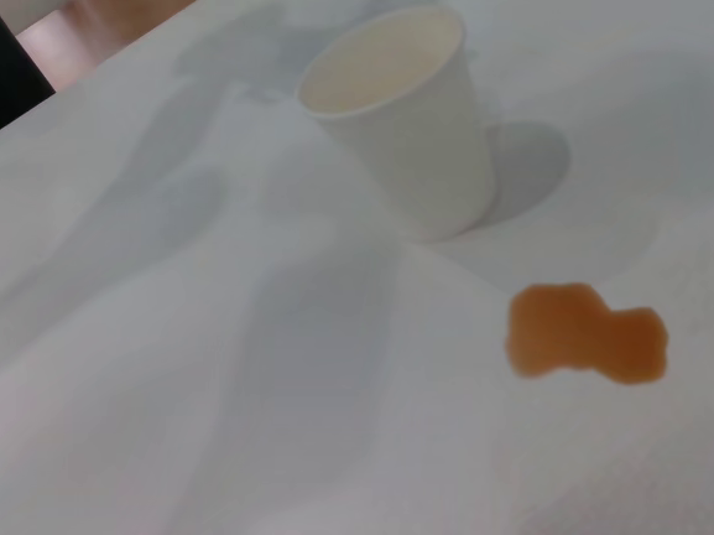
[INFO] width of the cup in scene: 6.3 cm
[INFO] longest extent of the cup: 9.9 cm
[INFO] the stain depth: 27.3 cm
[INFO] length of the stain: 5.7 cm
